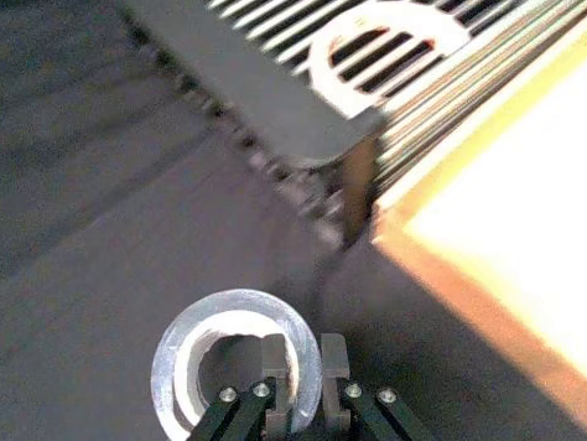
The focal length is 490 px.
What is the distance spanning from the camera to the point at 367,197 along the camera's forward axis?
219 mm

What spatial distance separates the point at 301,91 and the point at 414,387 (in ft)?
0.437

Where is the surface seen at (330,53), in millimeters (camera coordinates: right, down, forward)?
(23, -104, 300)

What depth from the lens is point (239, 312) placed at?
0.182 m

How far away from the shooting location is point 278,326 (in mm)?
179

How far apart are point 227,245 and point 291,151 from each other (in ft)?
0.316

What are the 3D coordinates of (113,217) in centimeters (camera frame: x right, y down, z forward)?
(-10.0, -0.2, 26.9)

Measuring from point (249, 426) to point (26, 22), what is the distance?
14.29 inches

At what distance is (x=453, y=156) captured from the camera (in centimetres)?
23.1

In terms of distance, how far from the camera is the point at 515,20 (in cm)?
20.4

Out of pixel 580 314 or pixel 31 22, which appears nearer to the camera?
pixel 580 314

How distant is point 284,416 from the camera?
150 mm

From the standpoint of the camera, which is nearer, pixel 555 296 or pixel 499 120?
pixel 555 296

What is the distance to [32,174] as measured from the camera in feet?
0.950

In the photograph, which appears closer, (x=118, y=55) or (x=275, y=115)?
(x=275, y=115)

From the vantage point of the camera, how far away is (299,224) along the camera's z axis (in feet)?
0.841

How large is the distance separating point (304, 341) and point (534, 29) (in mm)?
177
